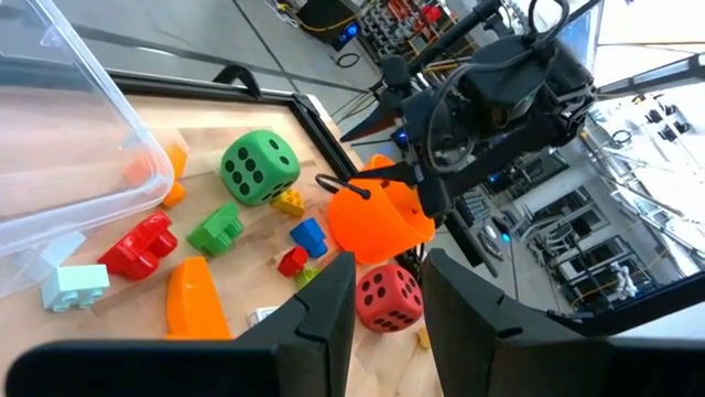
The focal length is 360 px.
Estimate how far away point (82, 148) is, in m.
0.361
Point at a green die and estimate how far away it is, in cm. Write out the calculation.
Position in the image: (260, 169)
Edge pixels: (228, 189), (287, 145)
Span in the image = sqrt((287 - 228)^2 + (189 - 145)^2) = 74 px
Physical span: about 10.4 cm
Depth = focal length * physical span / span in the image = 360 * 10.4 / 74 = 50.6 cm
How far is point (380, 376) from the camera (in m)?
0.515
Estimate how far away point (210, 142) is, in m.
0.522
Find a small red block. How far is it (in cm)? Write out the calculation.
Position in the image: (292, 264)
Edge pixels: (282, 273), (305, 250)
Span in the image = sqrt((305 - 282)^2 + (273 - 250)^2) = 33 px
Physical span: about 4.4 cm
Depth = focal length * physical span / span in the image = 360 * 4.4 / 33 = 48.0 cm
